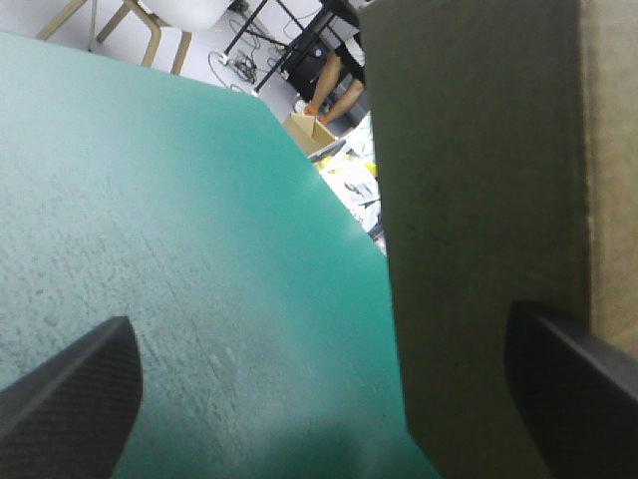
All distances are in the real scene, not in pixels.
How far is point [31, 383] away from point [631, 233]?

12.2 centimeters.

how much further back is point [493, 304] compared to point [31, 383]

4.2 centimeters.

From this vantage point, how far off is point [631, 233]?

10.8 centimeters.

